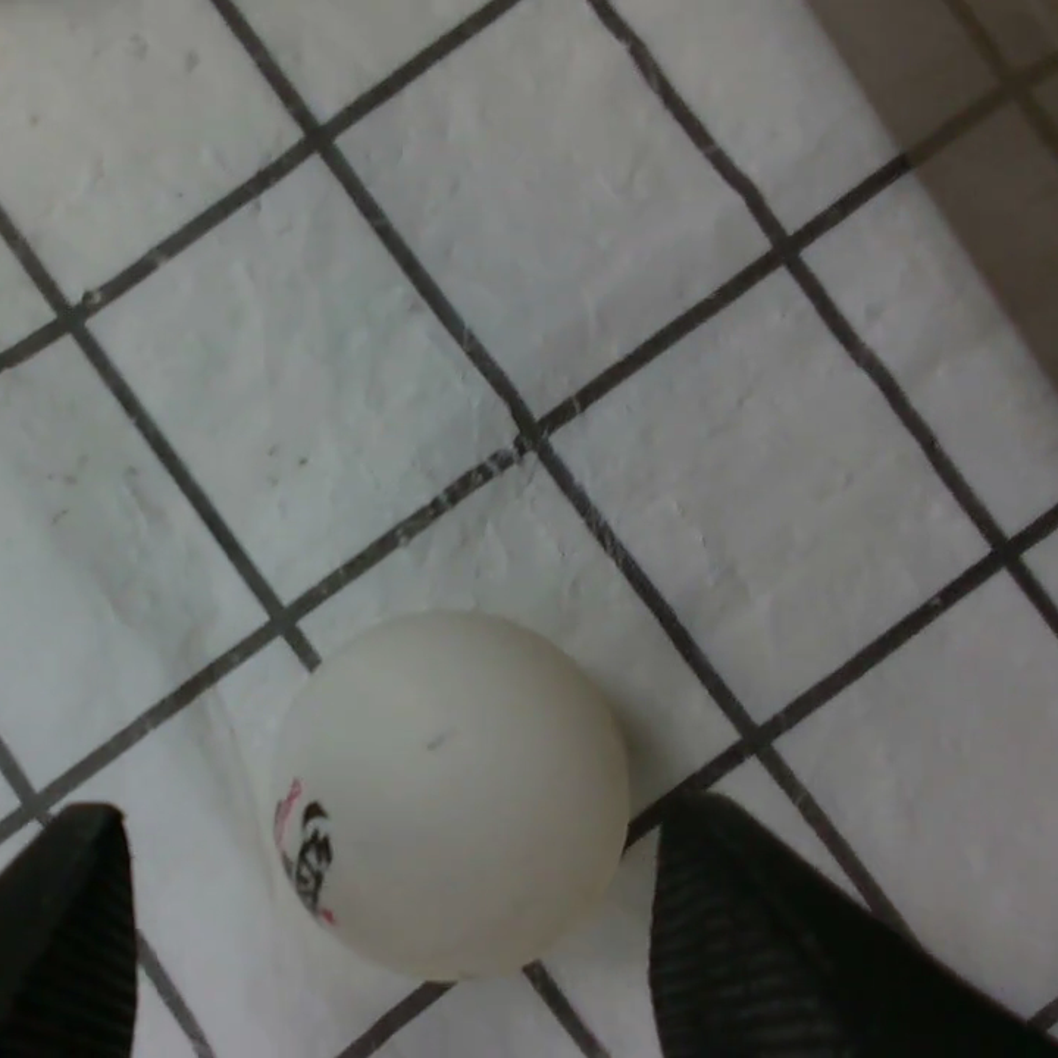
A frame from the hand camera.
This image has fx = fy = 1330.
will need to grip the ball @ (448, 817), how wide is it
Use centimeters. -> 3.8 cm
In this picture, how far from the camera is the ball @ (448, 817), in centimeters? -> 13.3 cm
